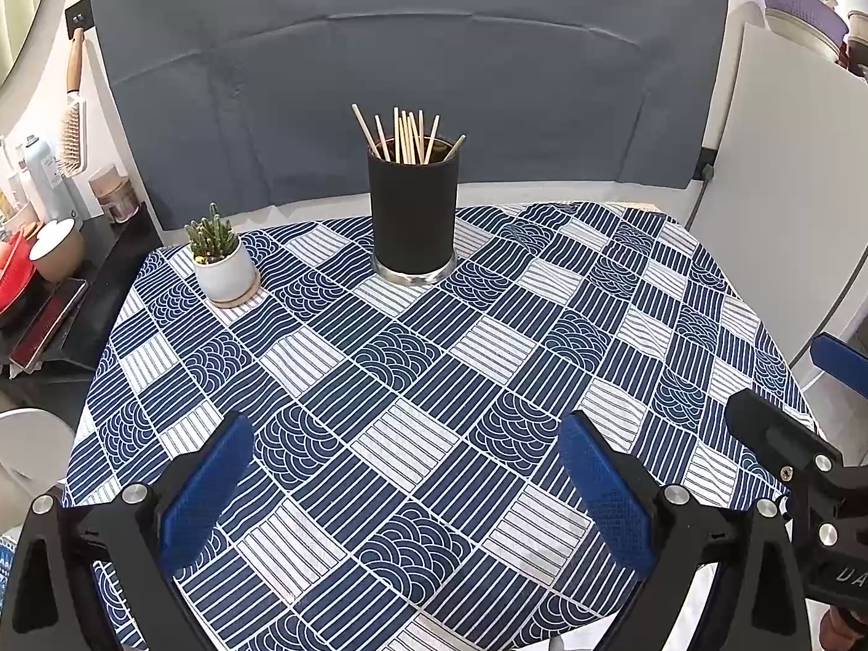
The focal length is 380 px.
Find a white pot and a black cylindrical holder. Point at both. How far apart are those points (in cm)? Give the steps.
White pot: at (225, 278), depth ≈ 43.0 cm
Black cylindrical holder: at (413, 200), depth ≈ 40.7 cm
Gap in the image plane ≈ 24.4 cm
Depth gap = 43.0 - 40.7 = 2.3 cm
Straight-line distance = √(gap in the image plane² + depth gap²) = √(24.4² + 2.3²) = 24.5 cm
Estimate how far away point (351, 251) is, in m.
0.534
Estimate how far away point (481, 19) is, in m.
0.438
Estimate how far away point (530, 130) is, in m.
0.587
